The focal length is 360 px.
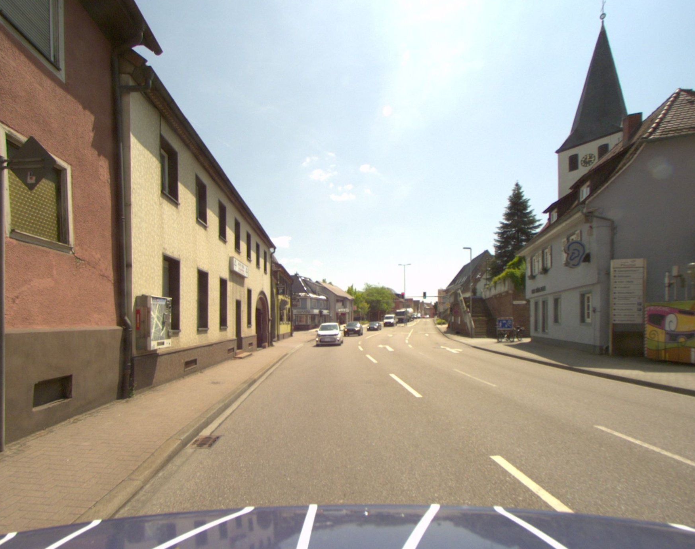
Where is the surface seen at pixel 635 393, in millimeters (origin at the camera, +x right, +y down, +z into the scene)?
(6252, 2670, 8293)

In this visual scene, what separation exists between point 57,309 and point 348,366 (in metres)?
9.26

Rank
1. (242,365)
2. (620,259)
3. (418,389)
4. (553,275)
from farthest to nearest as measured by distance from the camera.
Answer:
1. (553,275)
2. (620,259)
3. (242,365)
4. (418,389)

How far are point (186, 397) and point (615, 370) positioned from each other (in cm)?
1175

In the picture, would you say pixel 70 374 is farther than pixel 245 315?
No

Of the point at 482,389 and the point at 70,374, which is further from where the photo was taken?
the point at 482,389

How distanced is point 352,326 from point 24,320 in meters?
36.8

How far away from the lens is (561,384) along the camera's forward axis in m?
9.32

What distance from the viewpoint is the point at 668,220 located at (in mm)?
14411

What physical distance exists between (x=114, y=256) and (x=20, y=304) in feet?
7.34

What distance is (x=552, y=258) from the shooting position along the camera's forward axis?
19.7 meters

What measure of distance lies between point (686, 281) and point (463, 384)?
847 centimetres

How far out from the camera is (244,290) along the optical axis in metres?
15.3

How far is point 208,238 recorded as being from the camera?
1071cm

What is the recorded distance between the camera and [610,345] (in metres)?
14.1

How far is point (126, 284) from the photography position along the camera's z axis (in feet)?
20.1

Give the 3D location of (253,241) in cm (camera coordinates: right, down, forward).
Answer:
(-469, -157, 1766)

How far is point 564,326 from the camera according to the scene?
59.5 feet

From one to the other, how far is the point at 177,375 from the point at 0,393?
15.2 ft

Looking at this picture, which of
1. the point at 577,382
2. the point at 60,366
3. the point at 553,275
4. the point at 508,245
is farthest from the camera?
the point at 508,245

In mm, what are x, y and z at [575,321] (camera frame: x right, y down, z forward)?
(9948, 2186, 16900)

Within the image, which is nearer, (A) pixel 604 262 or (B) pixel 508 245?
(A) pixel 604 262

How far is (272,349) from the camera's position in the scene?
21.0 m
